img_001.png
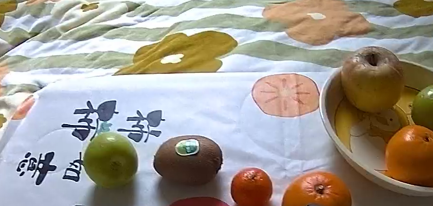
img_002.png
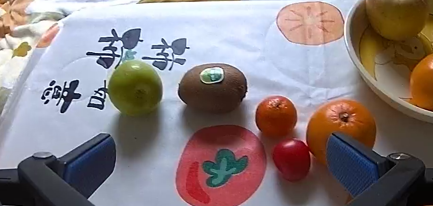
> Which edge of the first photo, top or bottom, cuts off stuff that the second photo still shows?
bottom
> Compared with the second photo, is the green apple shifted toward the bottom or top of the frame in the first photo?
bottom
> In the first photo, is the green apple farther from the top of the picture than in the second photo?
yes
